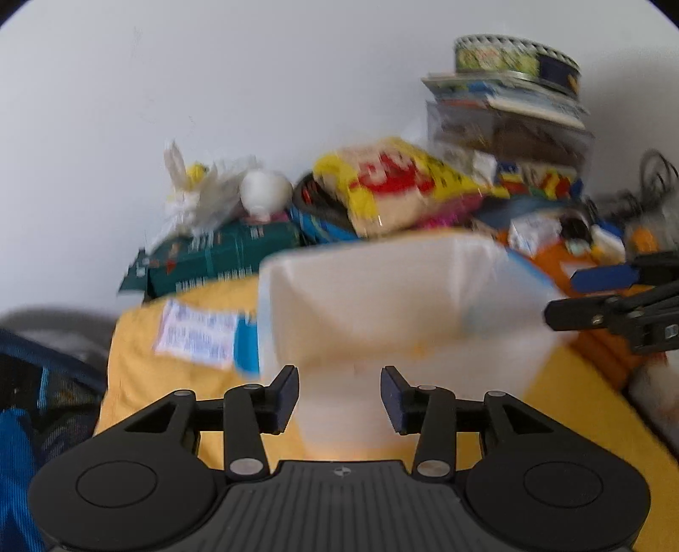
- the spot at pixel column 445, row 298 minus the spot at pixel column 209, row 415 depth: 30 centimeters
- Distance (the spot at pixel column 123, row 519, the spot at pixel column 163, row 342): 39 centimeters
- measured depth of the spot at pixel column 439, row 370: 21 centimeters
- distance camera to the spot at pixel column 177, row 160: 35 centimeters
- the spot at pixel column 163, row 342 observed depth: 37 centimeters
